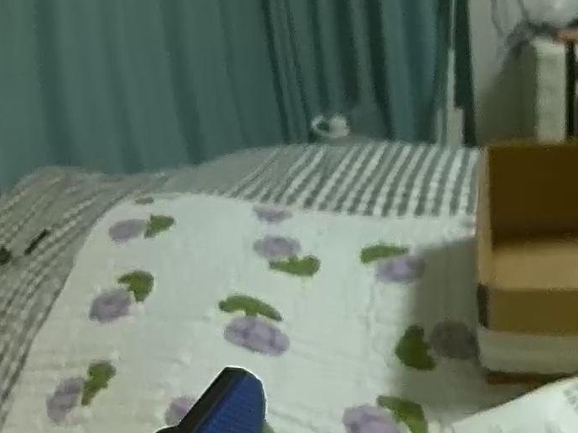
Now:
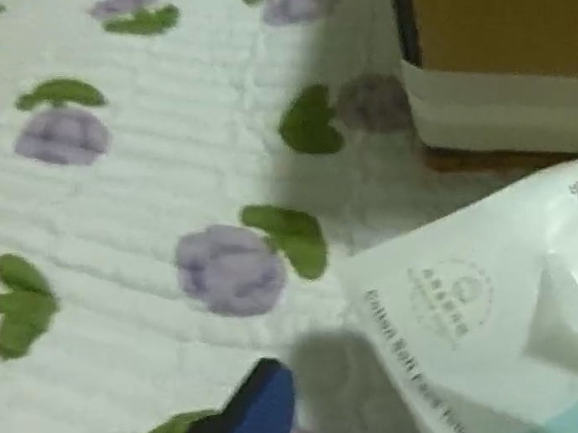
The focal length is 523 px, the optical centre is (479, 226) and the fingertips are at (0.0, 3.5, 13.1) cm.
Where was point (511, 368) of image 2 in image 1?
out of view
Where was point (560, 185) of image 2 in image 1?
[557, 390]
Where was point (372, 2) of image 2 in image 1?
[446, 270]
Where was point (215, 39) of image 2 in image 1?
[345, 285]
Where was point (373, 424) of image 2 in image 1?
out of view
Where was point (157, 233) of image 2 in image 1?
[328, 404]
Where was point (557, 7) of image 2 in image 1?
[559, 305]
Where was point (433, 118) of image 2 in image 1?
[491, 355]
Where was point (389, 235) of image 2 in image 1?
[462, 417]
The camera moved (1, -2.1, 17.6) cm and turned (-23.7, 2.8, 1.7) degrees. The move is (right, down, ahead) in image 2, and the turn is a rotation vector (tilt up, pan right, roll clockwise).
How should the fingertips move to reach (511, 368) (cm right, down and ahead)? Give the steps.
Same point in image 1: out of view, so can't triangulate
Depth by eye ≈ 12.6 cm
Right of the camera = (x − centre x) × depth ÷ focal length = (511 − 479) × 12.6 ÷ 523 = 0.8 cm
Down from the camera = (y − centre y) × depth ÷ focal length = (368 − 226) × 12.6 ÷ 523 = 3.4 cm
Offset = (right, down, depth) − fingertips = (0.8, 3.4, 12.6) − (0.0, 3.5, 13.1) = (0.8, -0.1, -0.5) cm
Between the fingers? yes
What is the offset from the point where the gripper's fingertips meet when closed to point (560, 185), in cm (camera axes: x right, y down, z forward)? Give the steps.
Same point in image 1: (557, 390)
Lens distortion: too large to triangulate
Depth by eye ≈ 14.8 cm
Right of the camera = (x − centre x) × depth ÷ focal length = (560 − 479) × 14.8 ÷ 523 = 2.3 cm
Down from the camera = (y − centre y) × depth ÷ focal length = (185 − 226) × 14.8 ÷ 523 = -1.2 cm
Offset = (right, down, depth) − fingertips = (2.3, -1.2, 14.8) − (0.0, 3.5, 13.1) = (2.3, -4.7, 1.7) cm
Between the fingers? no
